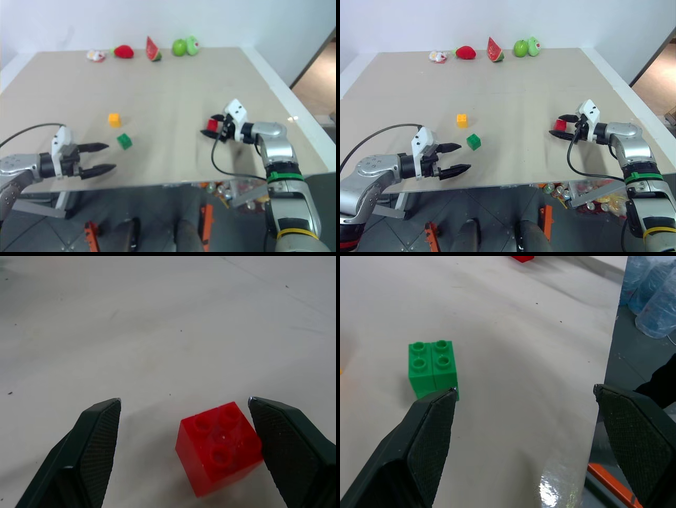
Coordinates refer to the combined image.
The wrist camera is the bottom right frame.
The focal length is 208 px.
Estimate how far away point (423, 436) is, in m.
0.064
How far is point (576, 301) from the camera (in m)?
0.290
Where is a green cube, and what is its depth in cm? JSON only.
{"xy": [432, 368], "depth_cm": 13.8}
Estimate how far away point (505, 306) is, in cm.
25.5
